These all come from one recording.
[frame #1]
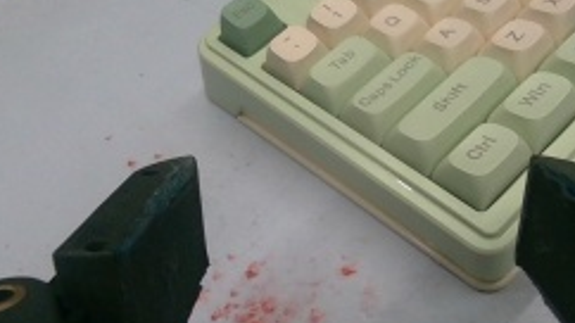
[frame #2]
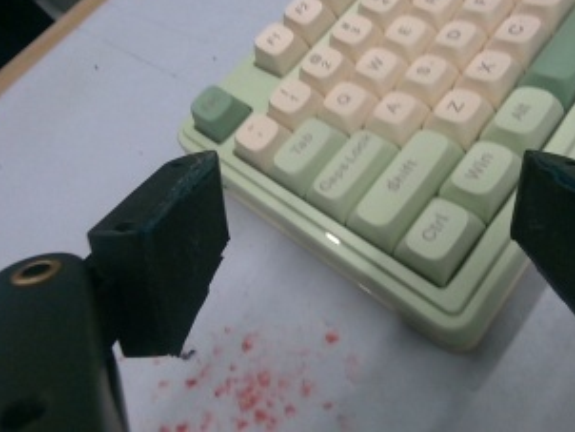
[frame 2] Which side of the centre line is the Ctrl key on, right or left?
Right.
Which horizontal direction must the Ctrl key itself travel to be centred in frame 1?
Left.
